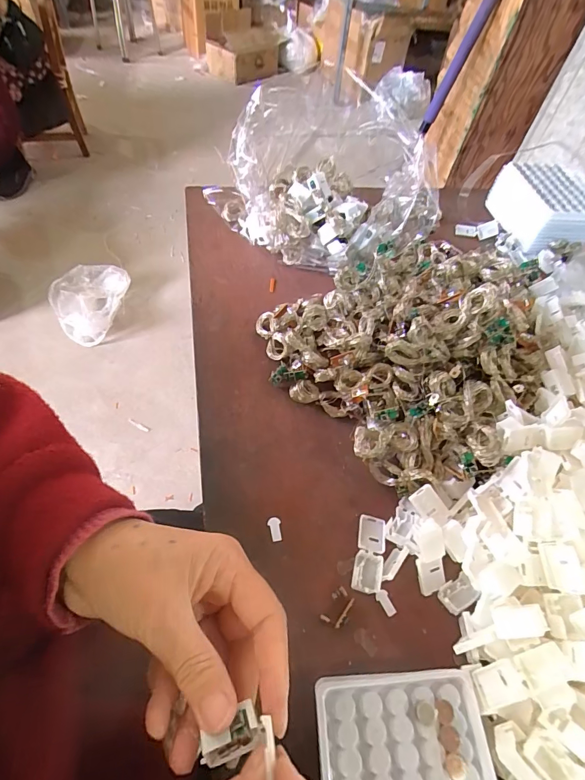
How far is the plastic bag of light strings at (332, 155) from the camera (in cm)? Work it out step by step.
Opposite edges: (204, 192), (438, 192)
Physical span: about 26.8 cm
Span in pixels = 438 - 204 = 234 px
Focal length: about 400 px
Depth = focal length * physical span / span in pixels = 400 * 26.8 / 234 = 45.8 cm
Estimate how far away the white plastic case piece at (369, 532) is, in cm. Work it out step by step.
Opposite edges: (371, 516), (371, 553)
Physical span: about 2.9 cm
Span in pixels = 553 - 516 = 37 px
Depth = focal length * physical span / span in pixels = 400 * 2.9 / 37 = 31.4 cm
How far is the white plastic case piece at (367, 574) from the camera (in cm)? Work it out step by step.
Opposite edges: (371, 553), (363, 593)
Physical span: about 2.9 cm
Span in pixels = sqrt((371 - 363)^2 + (593 - 553)^2) = 41 px
Depth = focal length * physical span / span in pixels = 400 * 2.9 / 41 = 28.3 cm
